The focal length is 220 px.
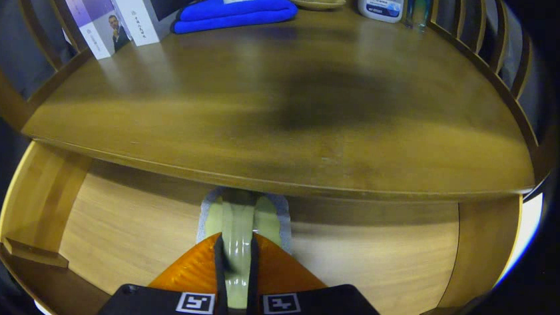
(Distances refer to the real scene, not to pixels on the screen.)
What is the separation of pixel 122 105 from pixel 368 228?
0.25 metres

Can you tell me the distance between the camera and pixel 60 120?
0.12 m

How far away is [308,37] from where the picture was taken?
0.18 meters

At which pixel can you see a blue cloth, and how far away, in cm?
[236, 11], 18.3 cm

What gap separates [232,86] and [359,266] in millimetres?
205

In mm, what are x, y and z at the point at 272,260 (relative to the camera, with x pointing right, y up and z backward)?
(-2, -60, -99)

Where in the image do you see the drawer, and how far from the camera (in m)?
(130,227), 0.188 m

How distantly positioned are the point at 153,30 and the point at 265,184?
0.22 m

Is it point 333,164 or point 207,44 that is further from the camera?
point 207,44

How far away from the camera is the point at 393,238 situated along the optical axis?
7.31 inches

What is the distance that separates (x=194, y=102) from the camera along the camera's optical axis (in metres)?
0.13

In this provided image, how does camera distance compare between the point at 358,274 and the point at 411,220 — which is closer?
the point at 358,274

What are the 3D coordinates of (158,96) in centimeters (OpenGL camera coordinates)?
(-8.6, 5.1, -13.3)

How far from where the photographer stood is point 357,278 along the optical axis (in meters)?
0.17

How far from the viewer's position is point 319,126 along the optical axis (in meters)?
0.12

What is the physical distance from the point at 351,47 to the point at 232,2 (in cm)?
16.3

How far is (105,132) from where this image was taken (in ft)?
0.37

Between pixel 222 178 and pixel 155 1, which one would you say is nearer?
pixel 222 178

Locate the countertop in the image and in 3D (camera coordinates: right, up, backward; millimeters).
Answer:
(277,101), at (-1, 38, -127)

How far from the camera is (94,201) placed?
199mm
